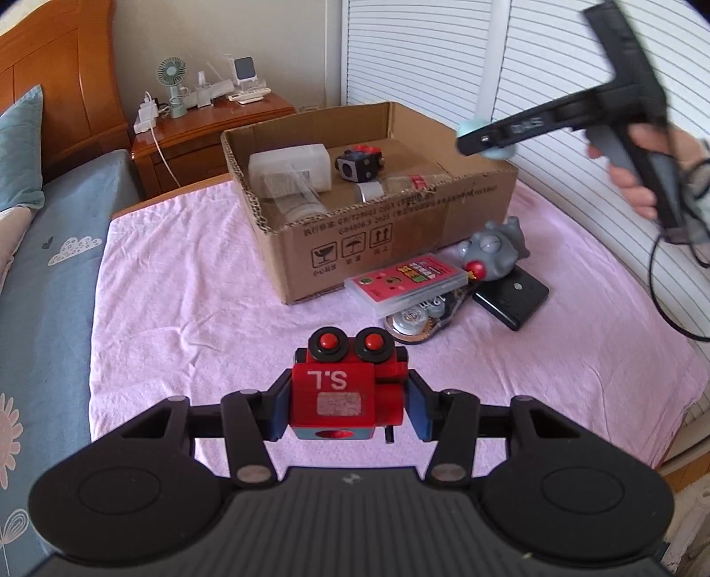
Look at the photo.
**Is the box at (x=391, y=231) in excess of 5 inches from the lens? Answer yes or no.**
yes

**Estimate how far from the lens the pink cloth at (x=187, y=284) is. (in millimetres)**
278

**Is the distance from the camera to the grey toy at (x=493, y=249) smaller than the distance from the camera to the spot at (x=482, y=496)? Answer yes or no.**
no

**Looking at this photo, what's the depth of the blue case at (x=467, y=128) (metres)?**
0.219

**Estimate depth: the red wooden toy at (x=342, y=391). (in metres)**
0.129

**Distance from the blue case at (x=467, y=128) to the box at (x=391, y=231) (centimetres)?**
10.4

